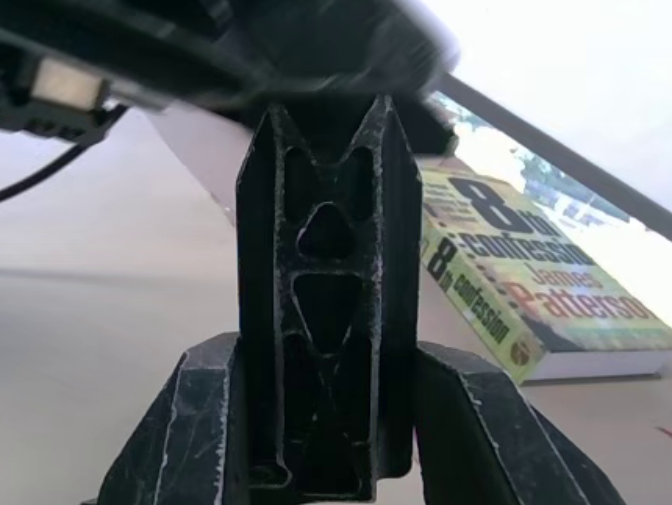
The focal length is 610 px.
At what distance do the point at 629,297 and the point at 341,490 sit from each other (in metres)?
0.483

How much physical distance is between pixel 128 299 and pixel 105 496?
27.6 cm

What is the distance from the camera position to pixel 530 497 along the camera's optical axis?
0.201 feet

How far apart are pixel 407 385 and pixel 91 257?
0.948 ft

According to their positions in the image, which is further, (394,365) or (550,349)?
(550,349)

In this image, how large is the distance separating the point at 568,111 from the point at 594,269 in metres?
0.374

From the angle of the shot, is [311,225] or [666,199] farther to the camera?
[666,199]

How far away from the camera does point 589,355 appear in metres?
0.407

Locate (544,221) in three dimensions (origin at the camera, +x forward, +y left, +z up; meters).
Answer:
(0.580, -0.190, 0.028)

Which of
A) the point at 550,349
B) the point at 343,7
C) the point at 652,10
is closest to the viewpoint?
the point at 343,7

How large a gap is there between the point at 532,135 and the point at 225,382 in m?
0.852

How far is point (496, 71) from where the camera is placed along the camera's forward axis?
0.886 m

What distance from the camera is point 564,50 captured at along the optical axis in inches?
32.68

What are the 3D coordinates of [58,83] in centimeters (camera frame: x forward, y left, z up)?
(10.2, 4.7, 2.9)

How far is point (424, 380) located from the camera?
86mm

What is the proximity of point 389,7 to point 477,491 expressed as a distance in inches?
2.41

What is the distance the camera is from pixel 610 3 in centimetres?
79.2

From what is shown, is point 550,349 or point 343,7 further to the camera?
point 550,349

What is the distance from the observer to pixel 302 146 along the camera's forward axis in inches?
3.36

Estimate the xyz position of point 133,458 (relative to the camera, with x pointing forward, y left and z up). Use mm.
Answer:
(63, 22, -22)

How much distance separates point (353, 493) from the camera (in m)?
0.086

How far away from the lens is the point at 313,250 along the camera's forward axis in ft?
0.285

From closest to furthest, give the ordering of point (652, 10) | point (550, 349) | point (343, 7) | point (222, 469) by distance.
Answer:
point (222, 469)
point (343, 7)
point (550, 349)
point (652, 10)
